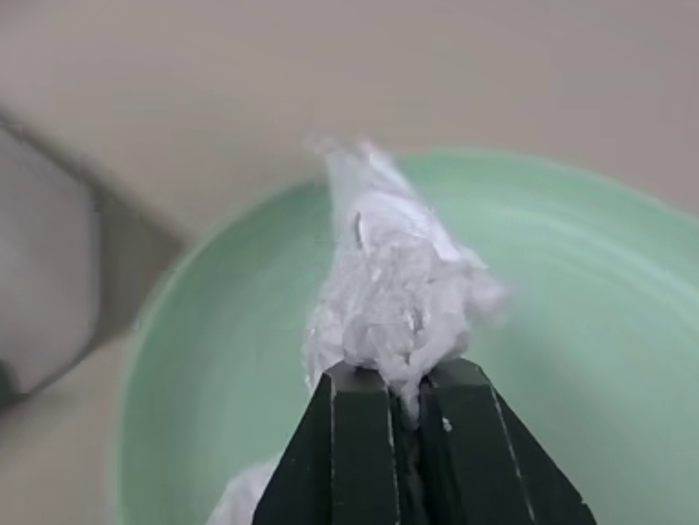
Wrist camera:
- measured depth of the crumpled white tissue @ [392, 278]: 10 centimetres
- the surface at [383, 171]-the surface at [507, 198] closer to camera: The surface at [383, 171]
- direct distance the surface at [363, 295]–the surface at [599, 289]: 15 centimetres
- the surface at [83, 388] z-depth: 19 centimetres
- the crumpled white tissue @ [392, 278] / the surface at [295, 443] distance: 3 centimetres
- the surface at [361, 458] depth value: 7 centimetres
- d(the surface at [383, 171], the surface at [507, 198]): 12 centimetres
